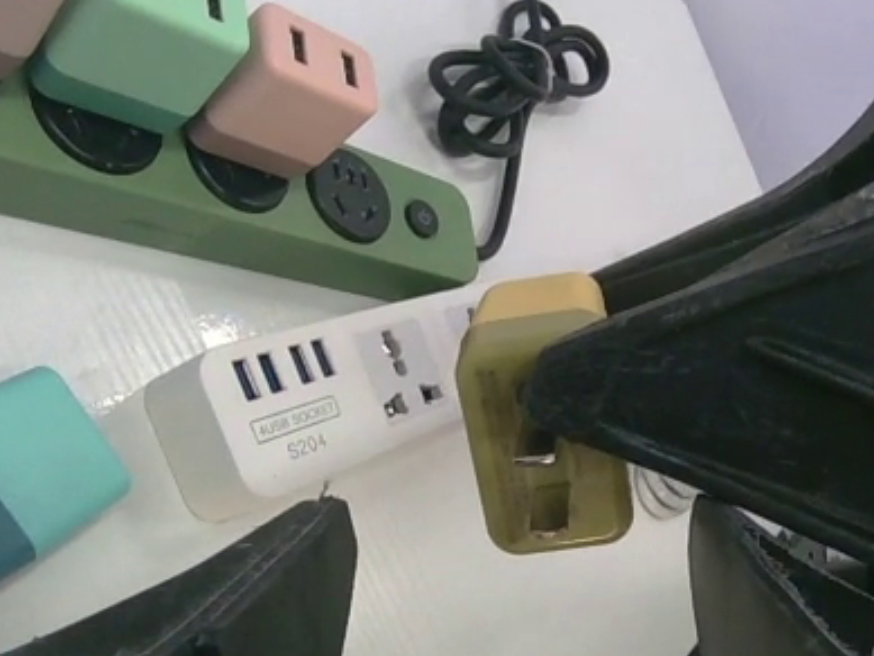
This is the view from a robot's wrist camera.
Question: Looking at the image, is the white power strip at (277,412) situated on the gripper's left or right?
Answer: Looks like left.

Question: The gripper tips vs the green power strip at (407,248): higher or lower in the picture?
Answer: In the picture, the gripper tips appear lower than the green power strip at (407,248).

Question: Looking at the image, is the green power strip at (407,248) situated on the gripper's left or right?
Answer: Looks like left.

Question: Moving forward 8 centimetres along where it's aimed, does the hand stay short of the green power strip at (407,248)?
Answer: yep

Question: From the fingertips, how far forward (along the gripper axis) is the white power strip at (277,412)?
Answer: Looks like 85 millimetres.

